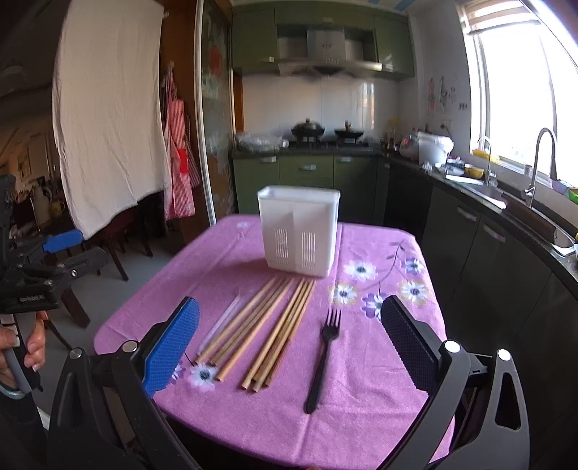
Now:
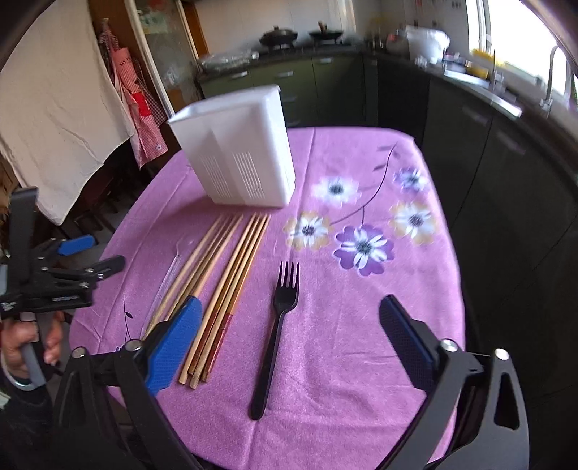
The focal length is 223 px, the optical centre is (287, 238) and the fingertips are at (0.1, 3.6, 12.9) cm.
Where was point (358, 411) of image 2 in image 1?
[385, 403]
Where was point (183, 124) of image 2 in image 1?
[271, 202]
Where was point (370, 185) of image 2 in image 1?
[384, 268]
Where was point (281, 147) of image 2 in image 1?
[334, 235]
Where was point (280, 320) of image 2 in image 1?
[329, 345]
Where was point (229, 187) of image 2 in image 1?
[288, 255]
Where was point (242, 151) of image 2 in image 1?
[310, 232]
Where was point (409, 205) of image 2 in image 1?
[411, 282]
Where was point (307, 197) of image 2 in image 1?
[341, 273]
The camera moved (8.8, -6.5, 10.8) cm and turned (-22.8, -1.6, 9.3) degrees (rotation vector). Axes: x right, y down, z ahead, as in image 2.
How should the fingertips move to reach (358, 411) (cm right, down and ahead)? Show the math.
In image 1: (385, 403)
Lens distortion: large, but it has little effect on this depth
Without the rotation = (385, 403) rotated by (22.8, 1.6, -9.3) degrees = (391, 279)
Shift in y = 279 - 411 = -132 px
Pixels from centre = 279 - 238 = 41 px
Depth = (focal length * move down - pixels from centre * move ahead) / shift = (223 * (-6.5) - 41 * 10.8) / (-132) = (-1449.5 - 442.8) / (-132) = -1892.3 / (-132) = 14.3 cm
Right of the camera ≈ 6.2 cm
Down from the camera ≈ 15.0 cm
From the fingertips = (right, down, depth) - fingertips = (6.2, 15.0, 14.3) - (0.1, 3.6, 12.9) = (6.1, 11.4, 1.4) cm
Between the fingers? no
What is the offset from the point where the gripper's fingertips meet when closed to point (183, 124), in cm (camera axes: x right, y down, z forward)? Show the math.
In image 1: (271, 202)
Lens distortion: too large to triangulate
Estimated depth ≈ 22.6 cm
Right of the camera ≈ -12.7 cm
Down from the camera ≈ -14.0 cm
From the fingertips = (right, down, depth) - fingertips = (-12.7, -14.0, 22.6) - (0.1, 3.6, 12.9) = (-12.8, -17.6, 9.7) cm
Between the fingers? no
